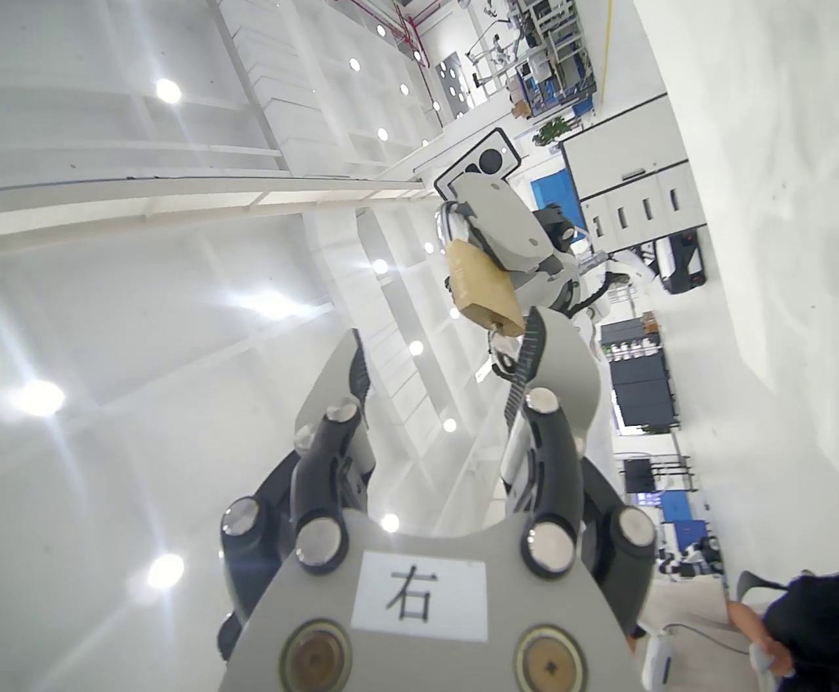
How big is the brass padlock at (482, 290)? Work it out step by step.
Physical size ≈ 4.3 cm
Edge pixels: (467, 242), (495, 330)
Size in the image = √((495 − 467)² + (330 − 242)²) = 92 px
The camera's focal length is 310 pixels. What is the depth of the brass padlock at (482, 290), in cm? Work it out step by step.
Depth = focal length × physical size ÷ size in the image = 310 × 4.3 ÷ 92 = 14.5 cm
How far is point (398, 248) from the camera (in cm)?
468.9
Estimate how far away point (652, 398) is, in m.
4.062
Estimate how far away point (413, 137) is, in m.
5.349
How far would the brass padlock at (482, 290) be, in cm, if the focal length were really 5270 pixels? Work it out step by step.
Depth = focal length × physical size ÷ size in the image = 5270 × 4.3 ÷ 92 = 246.3 cm
